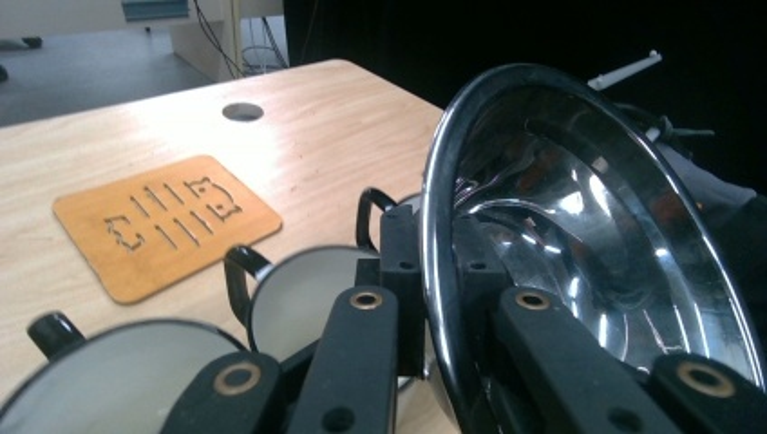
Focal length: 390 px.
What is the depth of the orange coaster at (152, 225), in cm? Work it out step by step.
True size ≈ 13.6 cm
Edges: (86, 255), (237, 181)
Size in the image = sqrt((237 - 86)^2 + (255 - 181)^2) = 168 px
Distance from the camera = focal length * true size / size in the image = 390 * 13.6 / 168 = 31.6 cm
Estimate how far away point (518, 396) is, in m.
0.067
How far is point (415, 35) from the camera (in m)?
1.433
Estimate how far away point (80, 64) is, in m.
1.704
